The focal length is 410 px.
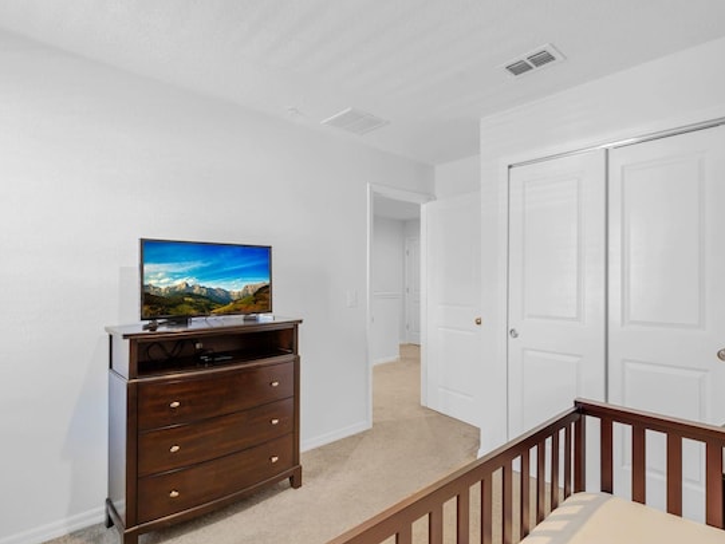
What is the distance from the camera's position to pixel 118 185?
235 cm

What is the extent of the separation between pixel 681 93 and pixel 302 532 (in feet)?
9.70

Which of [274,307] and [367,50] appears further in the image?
[274,307]

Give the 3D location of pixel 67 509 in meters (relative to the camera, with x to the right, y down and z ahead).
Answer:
(-1.49, 1.21, 2.16)

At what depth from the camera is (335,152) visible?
3.33 m

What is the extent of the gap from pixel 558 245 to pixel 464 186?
1.55 m

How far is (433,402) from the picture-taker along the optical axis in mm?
3965

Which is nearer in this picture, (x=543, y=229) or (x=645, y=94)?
(x=645, y=94)

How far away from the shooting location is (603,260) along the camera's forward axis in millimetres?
2311

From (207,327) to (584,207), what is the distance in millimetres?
2253

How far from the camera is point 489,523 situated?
1.17 metres

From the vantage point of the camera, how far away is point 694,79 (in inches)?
77.9

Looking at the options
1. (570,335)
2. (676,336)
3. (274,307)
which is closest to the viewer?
(676,336)

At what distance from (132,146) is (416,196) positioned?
94.4 inches

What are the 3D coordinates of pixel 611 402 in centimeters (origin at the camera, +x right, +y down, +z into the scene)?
(144, 75, 229)

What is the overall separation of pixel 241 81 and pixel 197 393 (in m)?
1.77

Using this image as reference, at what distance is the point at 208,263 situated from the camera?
2.39 metres

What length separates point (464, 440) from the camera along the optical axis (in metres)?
3.23

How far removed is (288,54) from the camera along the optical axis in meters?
2.14

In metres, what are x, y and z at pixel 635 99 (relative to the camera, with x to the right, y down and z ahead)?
(1.51, -0.95, 2.18)

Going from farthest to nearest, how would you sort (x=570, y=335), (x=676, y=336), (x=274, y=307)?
1. (x=274, y=307)
2. (x=570, y=335)
3. (x=676, y=336)

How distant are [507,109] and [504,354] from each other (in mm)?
1680
